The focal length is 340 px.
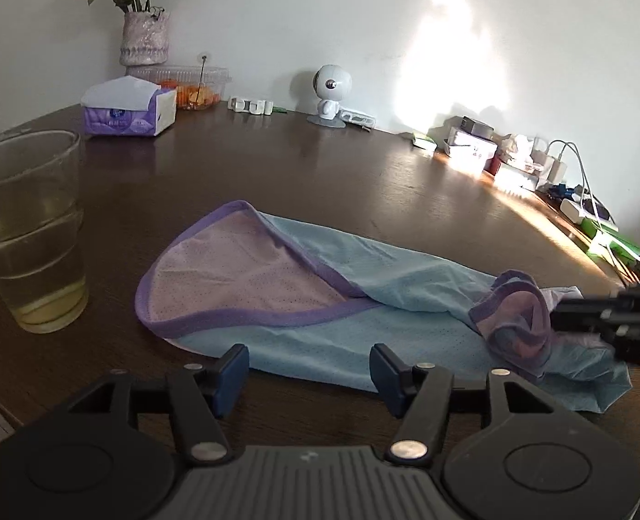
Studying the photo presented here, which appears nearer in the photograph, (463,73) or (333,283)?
(333,283)

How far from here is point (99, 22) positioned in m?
0.711

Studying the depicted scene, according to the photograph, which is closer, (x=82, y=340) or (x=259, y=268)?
(x=82, y=340)

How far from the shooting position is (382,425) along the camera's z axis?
0.538 feet

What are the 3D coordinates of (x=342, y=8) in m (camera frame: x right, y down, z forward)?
(0.054, -0.563, 0.618)

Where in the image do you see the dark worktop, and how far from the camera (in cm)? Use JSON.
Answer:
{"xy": [311, 162], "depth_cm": 46.3}

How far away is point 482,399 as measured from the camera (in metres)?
0.088

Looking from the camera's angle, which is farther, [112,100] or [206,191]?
[112,100]

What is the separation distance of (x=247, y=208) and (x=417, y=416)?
0.257m

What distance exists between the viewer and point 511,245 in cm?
38.0

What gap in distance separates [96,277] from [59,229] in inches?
3.05

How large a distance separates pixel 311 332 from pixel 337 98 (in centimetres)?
58.8

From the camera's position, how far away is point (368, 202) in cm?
38.8

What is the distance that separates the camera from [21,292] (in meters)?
0.134

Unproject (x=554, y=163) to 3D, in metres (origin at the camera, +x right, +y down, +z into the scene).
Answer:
(0.544, -0.225, 0.639)

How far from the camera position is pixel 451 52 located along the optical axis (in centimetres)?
62.2

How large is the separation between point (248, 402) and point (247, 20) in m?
0.829

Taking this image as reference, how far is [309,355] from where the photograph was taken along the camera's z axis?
19.1 cm
